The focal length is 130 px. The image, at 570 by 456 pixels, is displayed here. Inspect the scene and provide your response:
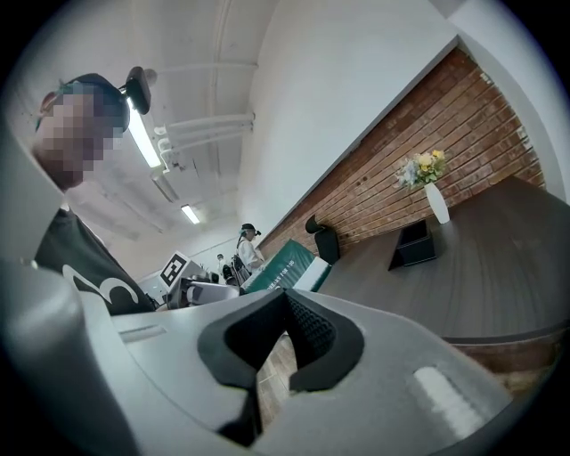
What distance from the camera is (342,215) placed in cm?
121.7

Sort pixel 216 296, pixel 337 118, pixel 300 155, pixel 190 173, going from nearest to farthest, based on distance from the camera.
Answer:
pixel 216 296 → pixel 337 118 → pixel 300 155 → pixel 190 173

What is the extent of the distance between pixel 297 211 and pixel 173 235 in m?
4.58

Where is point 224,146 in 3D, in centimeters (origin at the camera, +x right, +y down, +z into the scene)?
(-113.2, -143.5, 215.7)

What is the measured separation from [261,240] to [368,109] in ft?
11.13

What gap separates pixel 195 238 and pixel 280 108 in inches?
181.18

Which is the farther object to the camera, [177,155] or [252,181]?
[252,181]

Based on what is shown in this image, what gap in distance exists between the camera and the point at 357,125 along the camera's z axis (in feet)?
2.17

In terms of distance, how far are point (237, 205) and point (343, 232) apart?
3.84 m

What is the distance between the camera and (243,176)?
110.99 inches

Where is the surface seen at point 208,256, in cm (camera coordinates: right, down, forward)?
(-263.5, 111.6, 414.9)

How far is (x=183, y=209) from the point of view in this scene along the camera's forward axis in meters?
2.77

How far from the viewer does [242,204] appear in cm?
377.6

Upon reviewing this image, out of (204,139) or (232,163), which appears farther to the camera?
(232,163)

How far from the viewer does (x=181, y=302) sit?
145mm

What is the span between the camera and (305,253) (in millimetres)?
172

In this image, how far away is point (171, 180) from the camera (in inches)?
69.88
